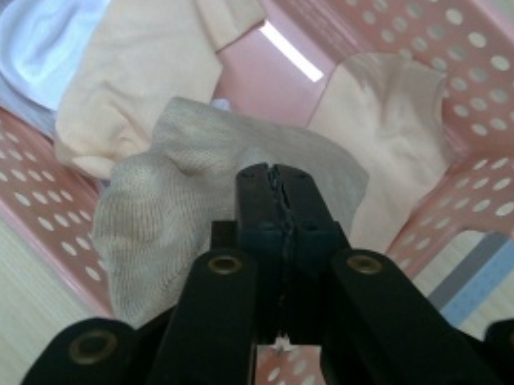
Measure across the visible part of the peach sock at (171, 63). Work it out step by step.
Real span: about 7.9 cm
Opposite edges: (97, 29), (215, 83)
Apparent span = sqrt((215 - 97)^2 + (83 - 29)^2) = 130 px
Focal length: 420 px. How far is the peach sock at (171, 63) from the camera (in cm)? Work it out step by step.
Distance from the camera = focal length * real span / apparent span = 420 * 7.9 / 130 = 25.5 cm
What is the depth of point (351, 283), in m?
0.067
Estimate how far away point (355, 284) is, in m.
0.066
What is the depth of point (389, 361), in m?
0.051
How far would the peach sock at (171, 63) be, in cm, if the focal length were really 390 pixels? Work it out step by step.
Distance from the camera = focal length * real span / apparent span = 390 * 7.9 / 130 = 23.7 cm
